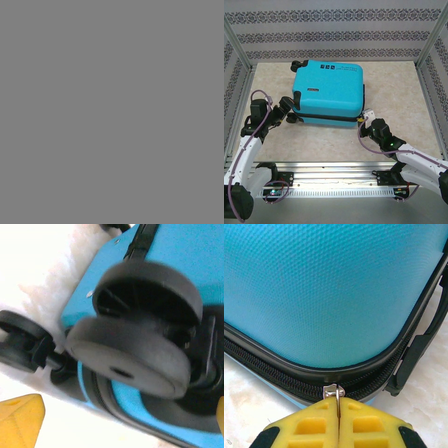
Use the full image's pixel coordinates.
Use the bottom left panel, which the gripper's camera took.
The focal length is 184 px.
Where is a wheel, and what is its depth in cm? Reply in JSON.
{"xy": [132, 354], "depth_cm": 6.3}
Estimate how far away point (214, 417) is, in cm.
10.2
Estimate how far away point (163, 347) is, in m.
0.067
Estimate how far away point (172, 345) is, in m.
0.069
